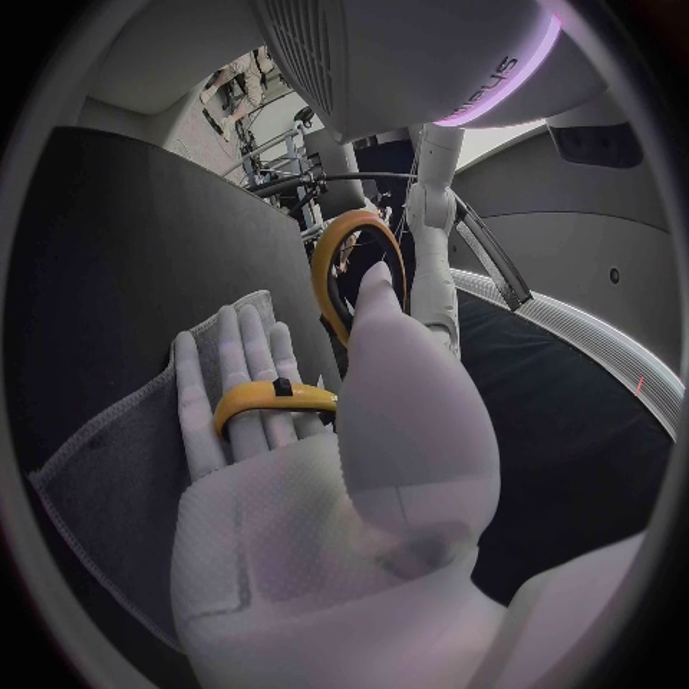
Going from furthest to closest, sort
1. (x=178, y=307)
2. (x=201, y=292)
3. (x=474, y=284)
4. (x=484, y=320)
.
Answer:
(x=474, y=284) → (x=484, y=320) → (x=201, y=292) → (x=178, y=307)

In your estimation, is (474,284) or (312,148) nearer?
(312,148)

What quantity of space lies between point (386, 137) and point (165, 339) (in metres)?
3.242

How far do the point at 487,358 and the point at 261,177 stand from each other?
6.668ft

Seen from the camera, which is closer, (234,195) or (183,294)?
(183,294)

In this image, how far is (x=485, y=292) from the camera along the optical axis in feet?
5.985

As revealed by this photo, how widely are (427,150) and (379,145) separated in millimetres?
2659

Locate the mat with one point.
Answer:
[94, 468]

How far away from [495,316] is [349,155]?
5.950 feet

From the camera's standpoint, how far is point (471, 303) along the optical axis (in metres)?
1.967

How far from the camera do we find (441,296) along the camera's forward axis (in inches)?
14.12

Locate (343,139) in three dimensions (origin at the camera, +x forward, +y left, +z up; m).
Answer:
(0.144, -0.004, 0.155)

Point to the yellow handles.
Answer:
[343, 266]

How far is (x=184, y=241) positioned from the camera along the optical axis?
0.449 feet

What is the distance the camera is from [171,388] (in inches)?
4.05

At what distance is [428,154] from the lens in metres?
0.319

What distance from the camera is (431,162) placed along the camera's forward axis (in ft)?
1.069

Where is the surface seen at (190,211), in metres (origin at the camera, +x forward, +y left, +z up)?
(0.145, 0.153, 0.109)

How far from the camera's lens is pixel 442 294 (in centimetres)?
35.8
